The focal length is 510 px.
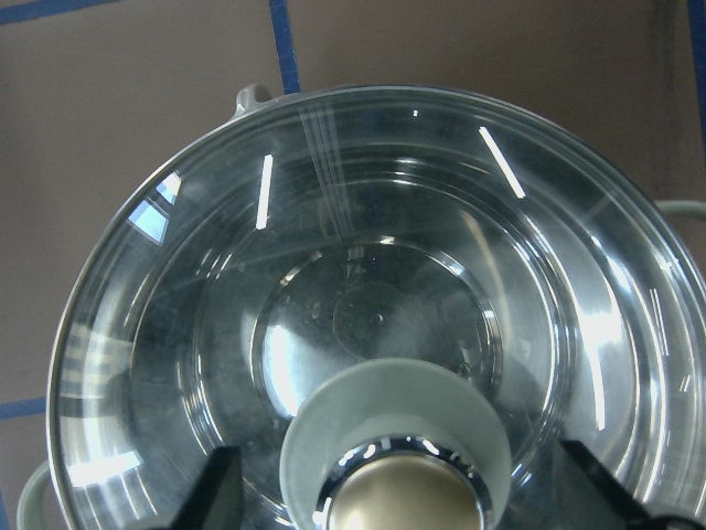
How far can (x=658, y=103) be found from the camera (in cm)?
29.9

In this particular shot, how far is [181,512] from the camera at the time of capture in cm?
11.2

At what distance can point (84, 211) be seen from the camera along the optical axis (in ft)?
1.018

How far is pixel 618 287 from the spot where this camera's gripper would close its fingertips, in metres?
0.107

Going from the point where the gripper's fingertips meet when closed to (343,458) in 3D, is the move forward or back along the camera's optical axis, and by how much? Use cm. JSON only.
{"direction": "back", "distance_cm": 3.3}

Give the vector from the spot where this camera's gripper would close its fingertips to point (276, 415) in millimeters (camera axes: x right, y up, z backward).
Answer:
(-56, -23, -115)

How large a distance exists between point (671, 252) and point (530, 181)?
53 mm

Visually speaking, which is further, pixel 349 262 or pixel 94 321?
pixel 349 262

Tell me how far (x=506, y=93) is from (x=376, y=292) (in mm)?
141

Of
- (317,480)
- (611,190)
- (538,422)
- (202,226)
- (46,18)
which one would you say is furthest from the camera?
(46,18)

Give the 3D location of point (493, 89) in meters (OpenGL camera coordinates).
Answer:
(0.079, 0.101, -0.300)

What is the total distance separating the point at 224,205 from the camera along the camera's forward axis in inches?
8.10

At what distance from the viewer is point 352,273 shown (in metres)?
0.274

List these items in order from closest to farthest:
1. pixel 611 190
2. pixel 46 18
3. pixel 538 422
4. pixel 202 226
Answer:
pixel 611 190 → pixel 202 226 → pixel 538 422 → pixel 46 18

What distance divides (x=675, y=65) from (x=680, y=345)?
19.8cm

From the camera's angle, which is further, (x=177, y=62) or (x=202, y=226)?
(x=177, y=62)

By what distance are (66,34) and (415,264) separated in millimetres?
247

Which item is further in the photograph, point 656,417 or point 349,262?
point 349,262

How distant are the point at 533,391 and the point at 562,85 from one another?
177mm

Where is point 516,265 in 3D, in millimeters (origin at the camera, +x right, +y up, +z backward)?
(78, -2, -253)

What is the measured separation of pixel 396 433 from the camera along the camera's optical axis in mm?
124

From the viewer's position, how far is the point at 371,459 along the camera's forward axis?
12.2cm

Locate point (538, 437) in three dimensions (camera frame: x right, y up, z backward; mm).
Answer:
(94, -92, -266)

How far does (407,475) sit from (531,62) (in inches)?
10.27

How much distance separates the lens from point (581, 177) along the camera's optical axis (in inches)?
7.03

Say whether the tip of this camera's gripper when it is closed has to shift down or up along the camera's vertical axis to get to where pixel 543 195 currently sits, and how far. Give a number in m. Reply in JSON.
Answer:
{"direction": "up", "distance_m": 0.085}

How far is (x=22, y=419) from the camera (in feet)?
1.062
